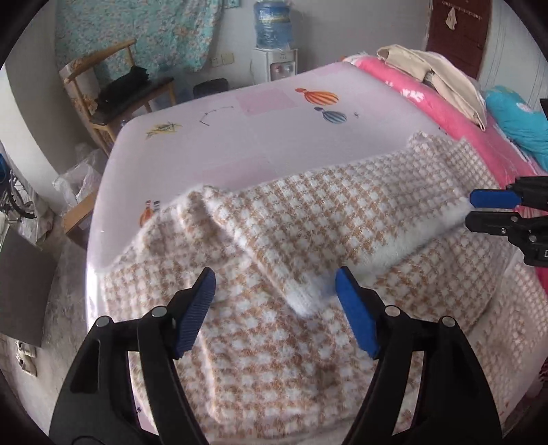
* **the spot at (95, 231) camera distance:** 0.197 m
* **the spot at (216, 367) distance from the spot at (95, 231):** 0.231 m
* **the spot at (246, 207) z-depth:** 0.155 m
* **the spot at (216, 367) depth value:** 0.103 m
